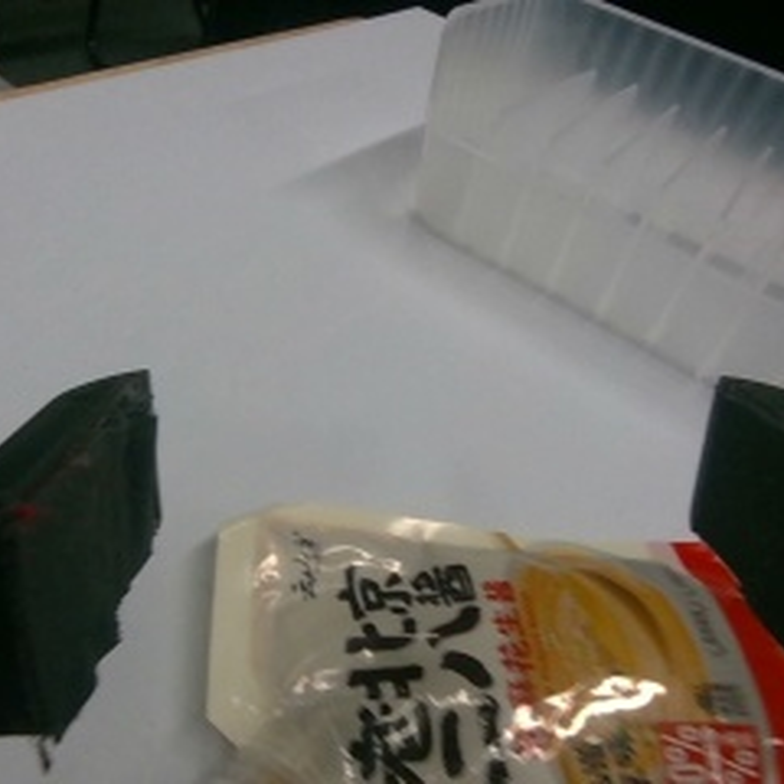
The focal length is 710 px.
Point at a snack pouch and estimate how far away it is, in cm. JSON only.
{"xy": [521, 651], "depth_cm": 17.4}
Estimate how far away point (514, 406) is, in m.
0.27
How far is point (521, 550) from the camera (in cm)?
20.5
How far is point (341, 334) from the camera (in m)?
0.27
